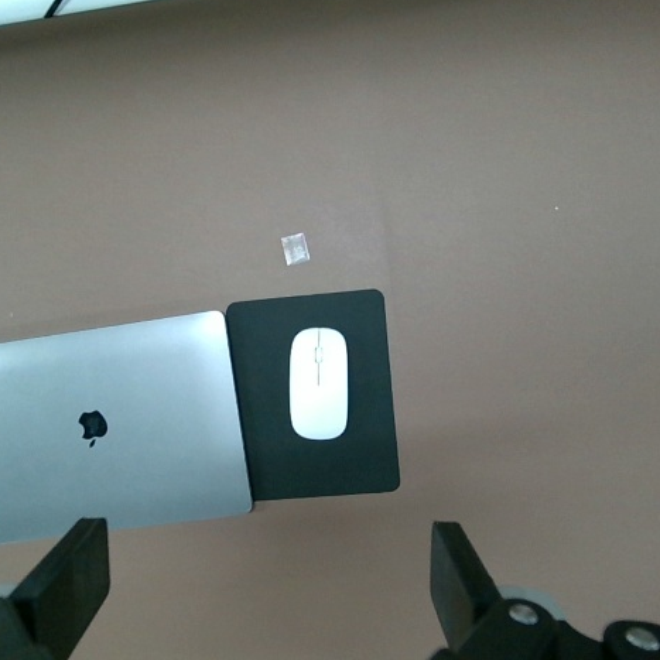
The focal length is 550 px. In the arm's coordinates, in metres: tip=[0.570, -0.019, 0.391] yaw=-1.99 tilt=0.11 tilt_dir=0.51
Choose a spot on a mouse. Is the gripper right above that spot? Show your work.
Mouse: pixel (318, 363)
Where the gripper would land: (329, 379)
Error right in the picture ≈ -0.011 m
Error up in the picture ≈ 0.015 m
Picture right, in the arm's axes = (cos(yaw), sin(yaw)) = (cos(-1.99), sin(-1.99)) = (-0.407, -0.913)
Picture up, in the arm's axes = (-sin(yaw), cos(yaw)) = (0.913, -0.407)
Move = error right * picture right + error up * picture up = -0.011 * (-0.407, -0.913) + 0.015 * (0.913, -0.407) = (0.018, 0.004) m
Goal = tip + move = (0.570, -0.019) + (0.018, 0.004) = (0.588, -0.015) m
Distance to move = sqrt(0.018^2 + 0.004^2) = 0.018 m
Lined up (within 0.02 m)? 0.018 < 0.02, so yes
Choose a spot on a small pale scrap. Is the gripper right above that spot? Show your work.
Small pale scrap: pixel (293, 243)
Where the gripper would land: (329, 379)
Error right in the picture ≈ -0.034 m
Error up in the picture ≈ 0.138 m
Picture right, in the arm's axes = (cos(yaw), sin(yaw)) = (cos(-1.99), sin(-1.99)) = (-0.407, -0.913)
Picture up, in the arm's axes = (-sin(yaw), cos(yaw)) = (0.913, -0.407)
Move = error right * picture right + error up * picture up = -0.034 * (-0.407, -0.913) + 0.138 * (0.913, -0.407) = (0.140, -0.025) m
Goal = tip + move = (0.570, -0.019) + (0.140, -0.025) = (0.710, -0.044) m
Distance to move = sqrt(0.140^2 + (-0.025)^2) = 0.142 m
Lined up (within 0.02 m)? 0.142 >= 0.02, so no
